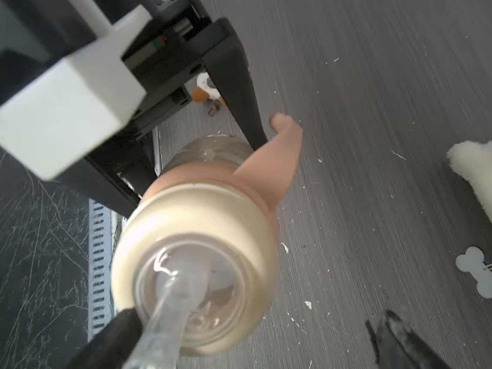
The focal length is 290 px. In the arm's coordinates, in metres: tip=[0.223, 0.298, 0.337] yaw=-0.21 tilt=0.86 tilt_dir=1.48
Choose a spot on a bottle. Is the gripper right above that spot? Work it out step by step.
Bottle: at (194, 270)
Spot straight below the gripper: (267, 323)
Error right in the picture ≈ -0.022 m
Error up in the picture ≈ 0.015 m
Picture right, in the arm's axes = (cos(yaw), sin(yaw)) = (cos(-0.21), sin(-0.21)) = (0.978, -0.208)
Picture up, in the arm's axes = (-sin(yaw), cos(yaw)) = (0.208, 0.978)
Move = error right × picture right + error up × picture up = -0.022 × (0.978, -0.208) + 0.015 × (0.208, 0.978) = (-0.018, 0.019) m
Goal = tip + move = (0.223, 0.298) + (-0.018, 0.019) = (0.205, 0.317) m
Length of the move = √((-0.018)² + 0.019²) = 0.026 m
Lined up (within 0.02 m)? 0.026 ≥ 0.02, so no
